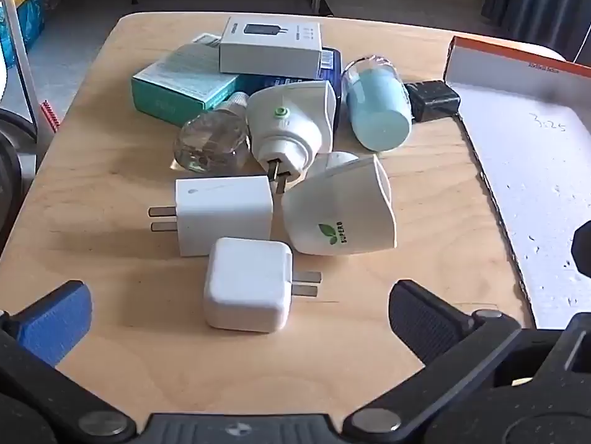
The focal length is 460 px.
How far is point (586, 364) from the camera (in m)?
0.073
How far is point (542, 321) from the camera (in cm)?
21.2
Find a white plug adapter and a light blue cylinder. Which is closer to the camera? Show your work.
White plug adapter: at (248, 291), depth ≈ 20.0 cm
Light blue cylinder: at (379, 112), depth ≈ 29.5 cm
Depths: 20.0 < 29.5
Answer: white plug adapter
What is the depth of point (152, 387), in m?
0.191
